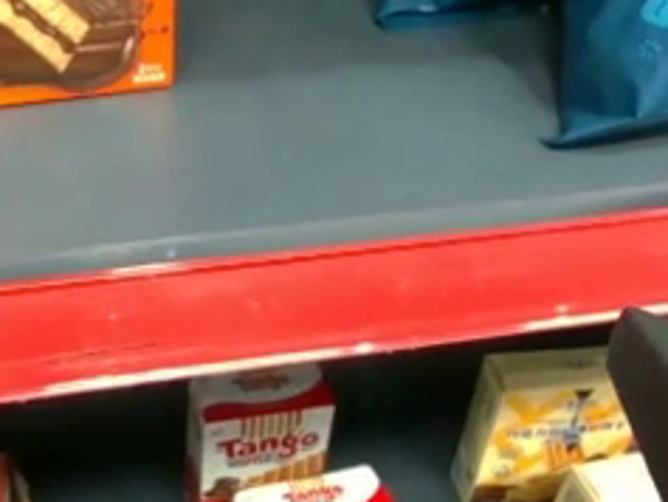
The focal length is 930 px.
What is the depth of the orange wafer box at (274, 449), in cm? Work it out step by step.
Actual size ≈ 10.2 cm
Opposite edges: (187, 449), (325, 449)
Size in the image = 325 - 187 = 138 px
Depth = focal length × actual size / size in the image = 930 × 10.2 / 138 = 68.7 cm
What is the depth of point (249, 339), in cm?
32.6
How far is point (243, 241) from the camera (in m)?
0.322
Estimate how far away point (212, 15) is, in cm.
46.8
